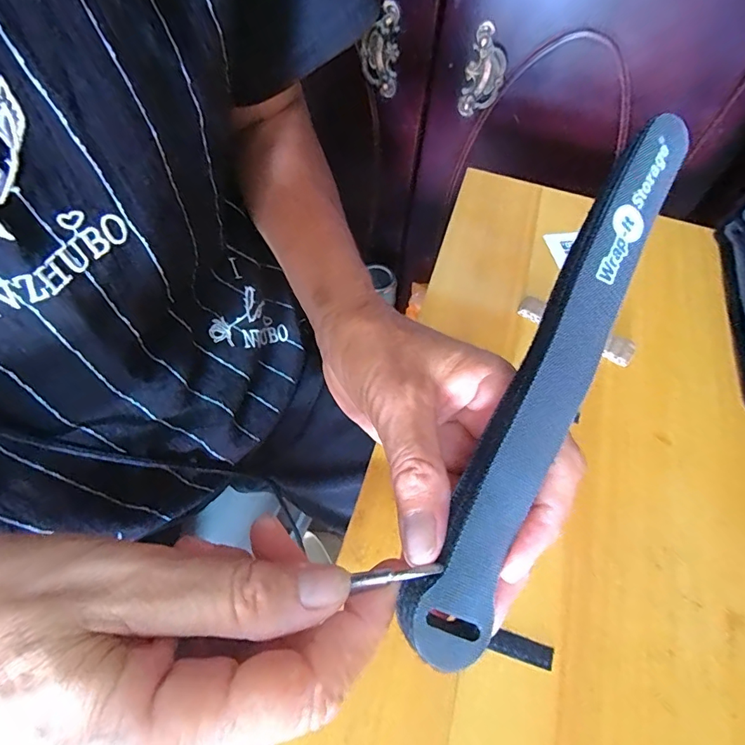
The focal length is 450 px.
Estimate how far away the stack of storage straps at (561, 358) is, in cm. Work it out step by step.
Edges: (656, 117), (432, 667)
Actual span ~ 20.0 cm
Span in pixels = sqrt((656 - 432)**2 + (667 - 117)**2) = 594 px
Distance from the camera = focal length * actual span / span in pixels = 450 * 20.0 / 594 = 15.2 cm
